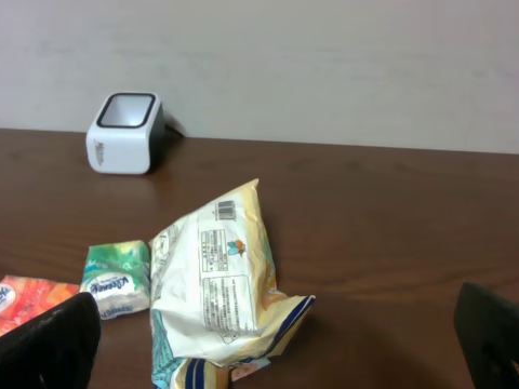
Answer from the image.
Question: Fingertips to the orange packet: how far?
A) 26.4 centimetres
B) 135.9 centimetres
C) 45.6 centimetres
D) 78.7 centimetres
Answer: A

